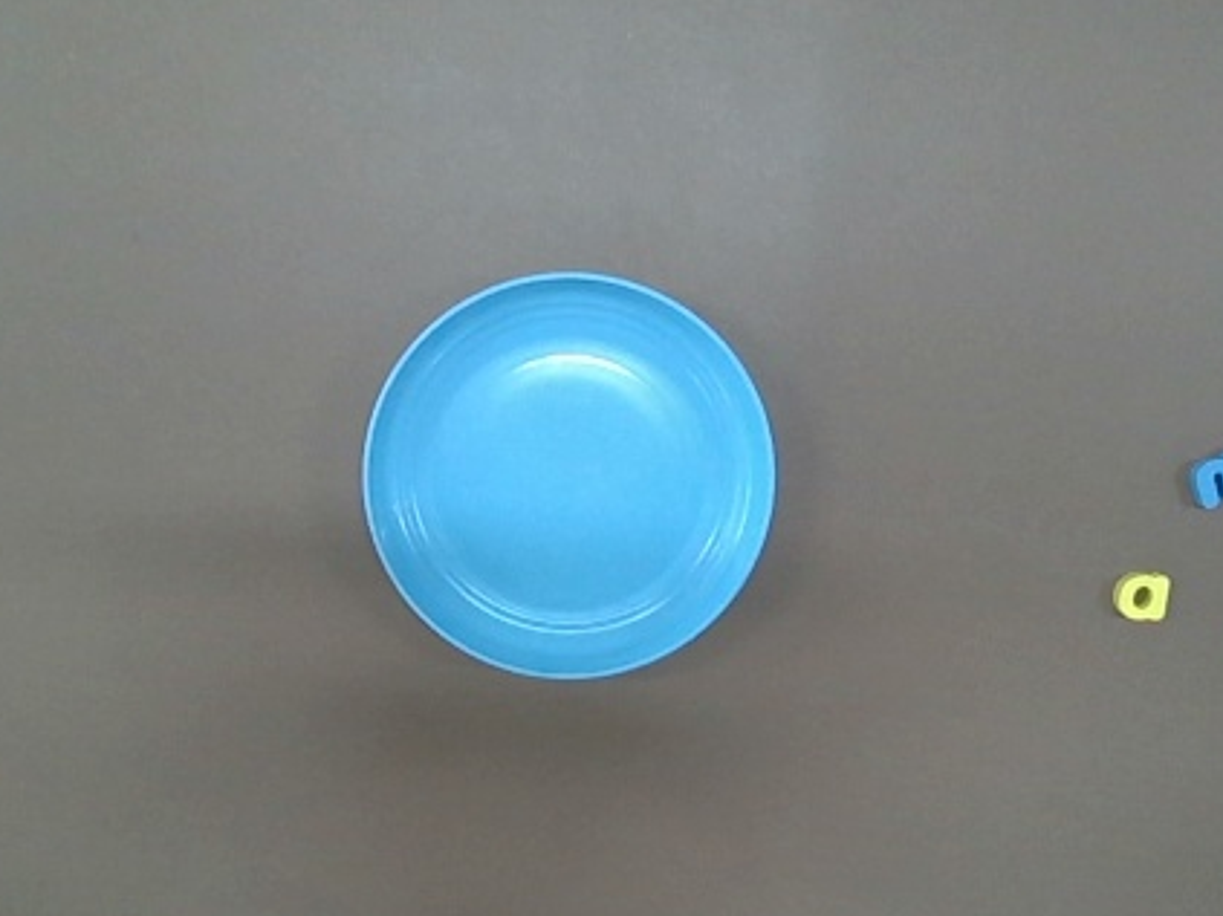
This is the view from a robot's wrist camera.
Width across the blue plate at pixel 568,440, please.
about 19.5 cm

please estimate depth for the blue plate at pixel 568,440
about 54.9 cm

